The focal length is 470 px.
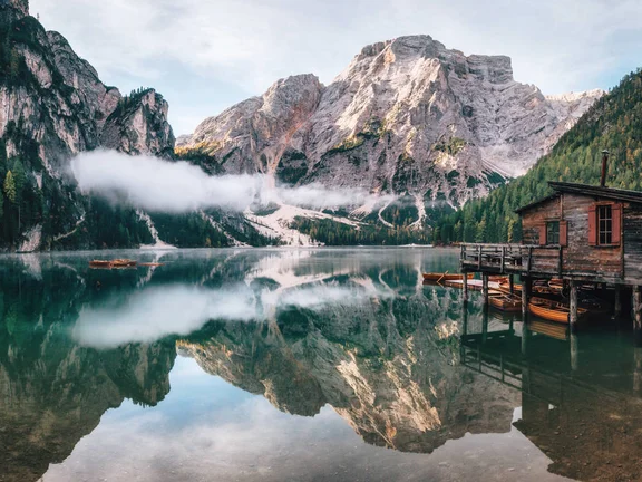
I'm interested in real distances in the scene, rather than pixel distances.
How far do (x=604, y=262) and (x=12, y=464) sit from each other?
3197 centimetres

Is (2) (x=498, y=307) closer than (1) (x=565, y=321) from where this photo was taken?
No

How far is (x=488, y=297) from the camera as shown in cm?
4459

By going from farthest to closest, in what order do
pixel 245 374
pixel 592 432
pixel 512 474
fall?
pixel 245 374
pixel 592 432
pixel 512 474

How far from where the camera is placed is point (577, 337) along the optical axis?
30594 millimetres

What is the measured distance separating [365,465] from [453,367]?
40.3 ft

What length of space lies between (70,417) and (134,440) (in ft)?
11.5

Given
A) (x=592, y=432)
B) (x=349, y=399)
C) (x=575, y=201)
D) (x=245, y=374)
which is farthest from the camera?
(x=575, y=201)

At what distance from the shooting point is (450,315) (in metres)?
41.6

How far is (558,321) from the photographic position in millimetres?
35324

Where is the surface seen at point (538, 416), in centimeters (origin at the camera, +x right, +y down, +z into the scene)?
(795, 641, 1734)

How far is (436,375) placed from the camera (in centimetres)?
2329

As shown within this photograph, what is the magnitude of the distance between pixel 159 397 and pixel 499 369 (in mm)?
16538

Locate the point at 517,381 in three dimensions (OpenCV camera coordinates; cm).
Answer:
(914, 651, 2207)

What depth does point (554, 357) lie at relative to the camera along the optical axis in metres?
26.0

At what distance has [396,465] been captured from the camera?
1375 centimetres

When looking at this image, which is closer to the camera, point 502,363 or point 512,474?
point 512,474

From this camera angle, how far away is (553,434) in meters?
15.6

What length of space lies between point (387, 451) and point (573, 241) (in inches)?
934

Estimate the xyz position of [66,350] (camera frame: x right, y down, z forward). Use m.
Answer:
(-15.36, 6.63, 28.37)

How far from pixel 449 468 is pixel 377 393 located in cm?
754

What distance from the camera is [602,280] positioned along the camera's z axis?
30154 millimetres

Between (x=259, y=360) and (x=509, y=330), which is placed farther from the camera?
(x=509, y=330)
